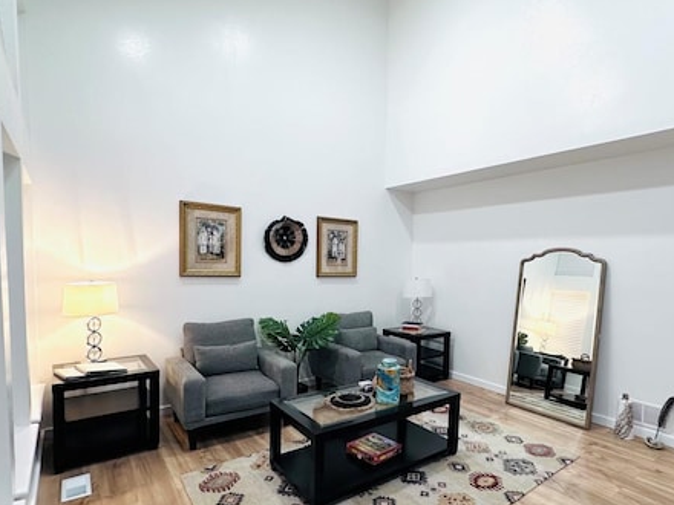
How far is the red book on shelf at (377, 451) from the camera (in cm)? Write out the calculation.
Edge pixels: (353, 457), (395, 440)
Actual size ≈ 29.7 cm
Apparent size = √((395 - 353)² + (457 - 440)²) = 45 px
Focal length ≈ 420 px
Depth = focal length · actual size / apparent size = 420 · 29.7 / 45 = 277.2 cm
